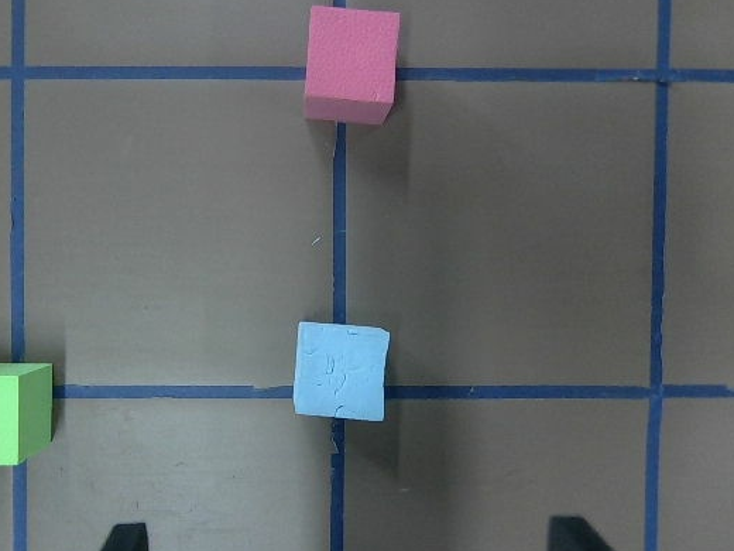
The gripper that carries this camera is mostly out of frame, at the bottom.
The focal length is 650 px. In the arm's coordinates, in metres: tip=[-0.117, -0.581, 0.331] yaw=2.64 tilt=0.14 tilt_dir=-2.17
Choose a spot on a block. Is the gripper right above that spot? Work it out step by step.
Block: at (350, 71)
Going straight down, the gripper lands at: (310, 397)
Gap right in the image ≈ 0.030 m
Gap up in the image ≈ 0.214 m
Image right, in the arm's axes = (cos(yaw), sin(yaw)) = (cos(2.64), sin(2.64)) = (-0.877, 0.481)
Image up, in the arm's axes = (-sin(yaw), cos(yaw)) = (-0.481, -0.877)
Move = gap right × image right + gap up × image up = 0.030 × (-0.877, 0.481) + 0.214 × (-0.481, -0.877) = (-0.129, -0.173) m
Goal = tip + move = (-0.117, -0.581) + (-0.129, -0.173) = (-0.246, -0.754) m
Length of the move = √((-0.129)² + (-0.173)²) = 0.216 m
Lined up (within 0.02 m)? 0.216 ≥ 0.02, so no
